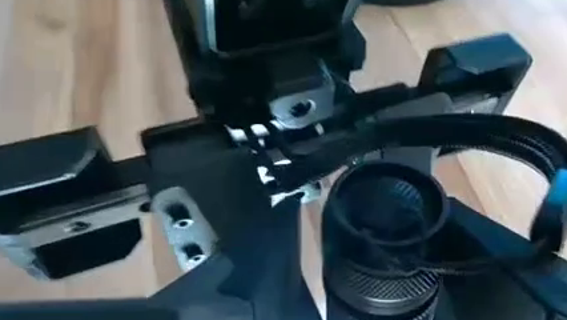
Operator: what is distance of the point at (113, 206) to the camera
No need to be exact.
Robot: 136 mm
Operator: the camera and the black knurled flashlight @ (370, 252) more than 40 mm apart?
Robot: yes
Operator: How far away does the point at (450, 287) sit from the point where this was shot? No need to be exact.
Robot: 92 mm
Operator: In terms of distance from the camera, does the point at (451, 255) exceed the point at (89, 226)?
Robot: no
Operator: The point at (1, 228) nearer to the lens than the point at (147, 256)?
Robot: yes
